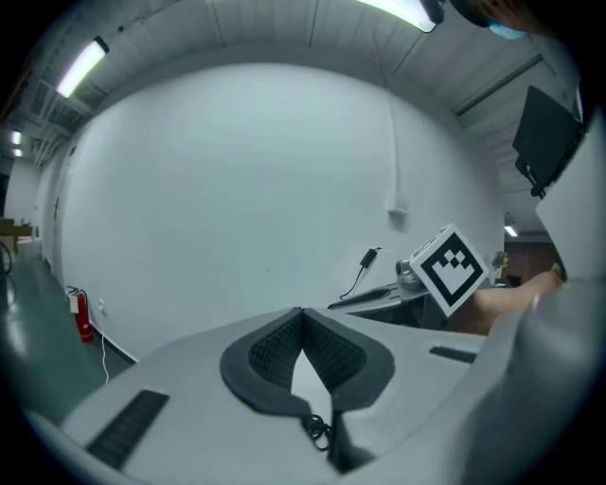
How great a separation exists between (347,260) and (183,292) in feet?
2.435

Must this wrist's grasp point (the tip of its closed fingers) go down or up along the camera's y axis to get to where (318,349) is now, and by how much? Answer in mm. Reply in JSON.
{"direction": "down", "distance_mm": 21}

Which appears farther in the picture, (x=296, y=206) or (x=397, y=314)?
(x=296, y=206)

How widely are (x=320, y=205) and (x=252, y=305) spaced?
0.502 meters

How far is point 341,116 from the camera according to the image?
583 mm

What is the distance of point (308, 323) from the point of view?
9.6 centimetres

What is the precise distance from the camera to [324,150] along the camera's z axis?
1.886 ft

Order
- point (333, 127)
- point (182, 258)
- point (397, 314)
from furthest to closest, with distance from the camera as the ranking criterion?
point (333, 127), point (182, 258), point (397, 314)

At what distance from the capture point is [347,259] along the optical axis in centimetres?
58.3

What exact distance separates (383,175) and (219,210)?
76.5 centimetres

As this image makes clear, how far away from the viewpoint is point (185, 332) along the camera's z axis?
19.90 inches

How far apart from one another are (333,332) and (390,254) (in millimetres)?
436

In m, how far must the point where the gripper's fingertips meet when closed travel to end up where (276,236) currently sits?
0.465

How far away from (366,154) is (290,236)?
537mm

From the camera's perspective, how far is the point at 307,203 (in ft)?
1.862

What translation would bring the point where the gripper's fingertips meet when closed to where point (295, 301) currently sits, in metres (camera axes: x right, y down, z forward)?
(-0.039, 0.196, 0.452)

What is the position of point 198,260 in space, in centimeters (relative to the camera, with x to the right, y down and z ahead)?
(-44.3, 8.4, 52.2)

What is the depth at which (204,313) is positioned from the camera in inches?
20.53

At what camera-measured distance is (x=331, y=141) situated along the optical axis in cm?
57.8

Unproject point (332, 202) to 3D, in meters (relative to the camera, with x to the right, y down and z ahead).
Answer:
(0.123, -0.163, 0.578)

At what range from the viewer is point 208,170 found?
527mm

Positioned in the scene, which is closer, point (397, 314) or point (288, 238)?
point (397, 314)

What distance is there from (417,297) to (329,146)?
674 mm

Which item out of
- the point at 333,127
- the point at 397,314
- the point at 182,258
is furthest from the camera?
the point at 333,127

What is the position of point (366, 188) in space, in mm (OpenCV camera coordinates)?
(287, -241, 594)

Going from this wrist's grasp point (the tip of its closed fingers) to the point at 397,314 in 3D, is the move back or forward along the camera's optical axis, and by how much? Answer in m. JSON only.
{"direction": "forward", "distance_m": 0.020}
